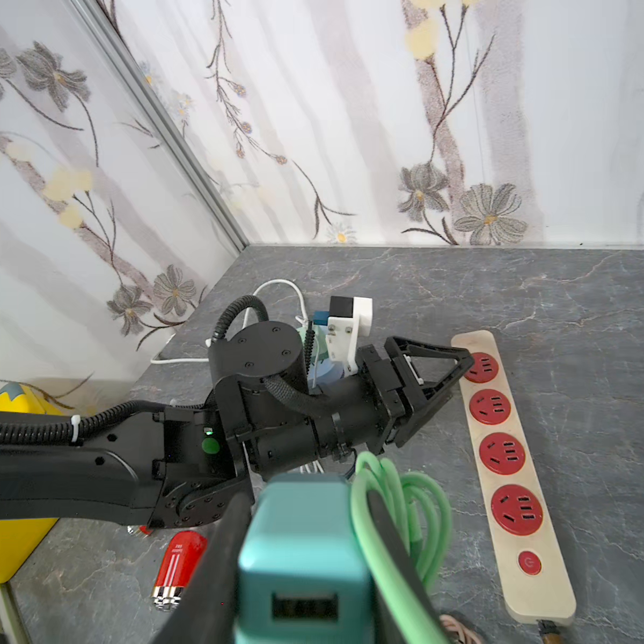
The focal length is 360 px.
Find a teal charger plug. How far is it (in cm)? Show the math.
Pixel: (305, 578)
Edges: (239, 558), (364, 558)
Span in pixels = 364 - 239 = 125 px
True span ~ 2.4 cm
Depth = focal length * true span / span in pixels = 360 * 2.4 / 125 = 6.9 cm
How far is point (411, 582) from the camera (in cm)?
6.5
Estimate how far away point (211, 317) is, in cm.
77.1
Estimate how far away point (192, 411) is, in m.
0.283
